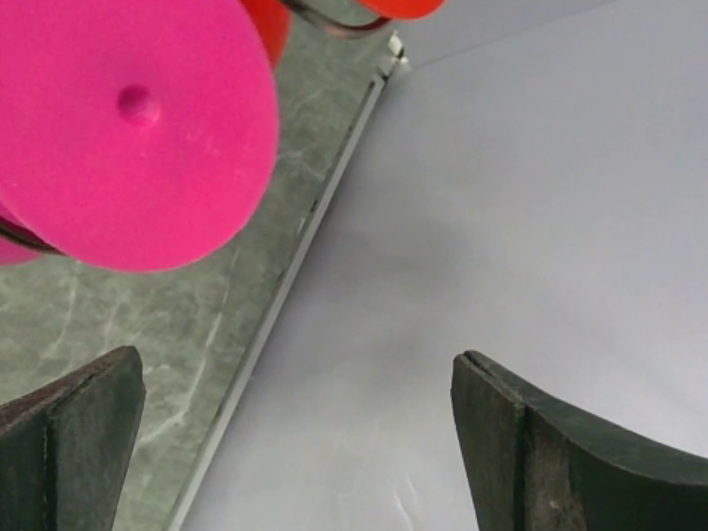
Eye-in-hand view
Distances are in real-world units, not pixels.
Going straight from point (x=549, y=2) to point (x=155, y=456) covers 53.7 cm.
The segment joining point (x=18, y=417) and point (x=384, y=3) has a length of 14.9 cm.
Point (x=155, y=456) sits 47.8 cm from the camera.
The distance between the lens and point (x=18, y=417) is 9.0 cm.
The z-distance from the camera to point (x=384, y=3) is 17.8 cm.
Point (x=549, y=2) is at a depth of 56.1 cm.
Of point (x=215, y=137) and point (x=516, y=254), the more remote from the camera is point (x=516, y=254).
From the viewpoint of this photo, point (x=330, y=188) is 62.2 cm away.
